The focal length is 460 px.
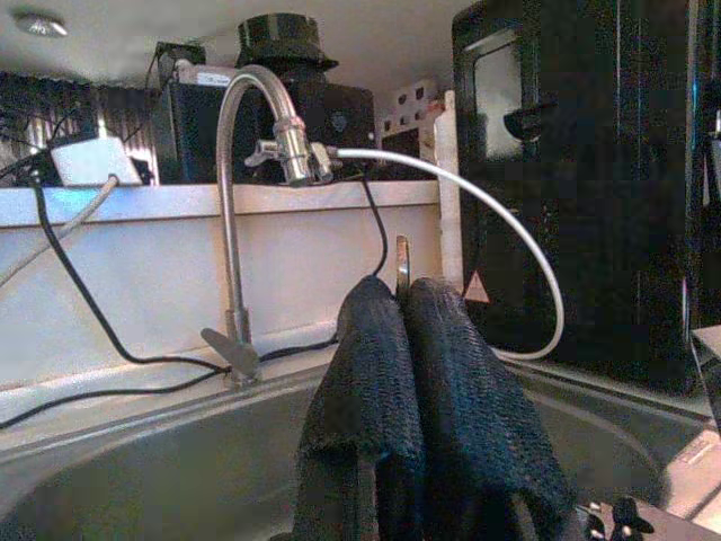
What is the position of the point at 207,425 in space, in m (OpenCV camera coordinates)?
(-0.166, 0.160, 0.480)

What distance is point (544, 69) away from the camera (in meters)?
0.50

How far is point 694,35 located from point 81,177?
581mm

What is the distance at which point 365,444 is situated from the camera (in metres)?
0.06

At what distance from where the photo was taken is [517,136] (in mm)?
540

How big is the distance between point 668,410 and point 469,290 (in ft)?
0.91

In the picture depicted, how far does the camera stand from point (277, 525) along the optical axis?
52.4 centimetres

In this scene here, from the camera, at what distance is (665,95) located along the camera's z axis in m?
0.41

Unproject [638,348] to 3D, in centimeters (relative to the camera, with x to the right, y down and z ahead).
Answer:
(28.2, 7.6, 46.5)

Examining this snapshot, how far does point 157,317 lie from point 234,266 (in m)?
0.12

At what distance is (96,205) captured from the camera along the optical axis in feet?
1.43

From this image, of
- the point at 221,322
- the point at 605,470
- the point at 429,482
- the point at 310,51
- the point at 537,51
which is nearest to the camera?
the point at 429,482

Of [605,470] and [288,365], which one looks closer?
[605,470]

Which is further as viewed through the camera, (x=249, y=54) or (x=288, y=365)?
(x=249, y=54)

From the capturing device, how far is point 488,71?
562mm

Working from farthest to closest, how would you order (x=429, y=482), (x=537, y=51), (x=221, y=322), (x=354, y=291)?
1. (x=221, y=322)
2. (x=537, y=51)
3. (x=354, y=291)
4. (x=429, y=482)

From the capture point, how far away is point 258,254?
61.2 centimetres

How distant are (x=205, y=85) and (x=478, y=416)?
68.7 centimetres

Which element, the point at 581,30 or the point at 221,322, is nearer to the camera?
the point at 581,30

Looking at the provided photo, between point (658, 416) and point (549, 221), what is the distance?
0.742 feet

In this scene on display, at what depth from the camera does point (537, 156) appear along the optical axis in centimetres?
52.2

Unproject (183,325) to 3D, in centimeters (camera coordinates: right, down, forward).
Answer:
(-22.5, 6.3, 56.2)

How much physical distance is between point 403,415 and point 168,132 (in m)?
0.69
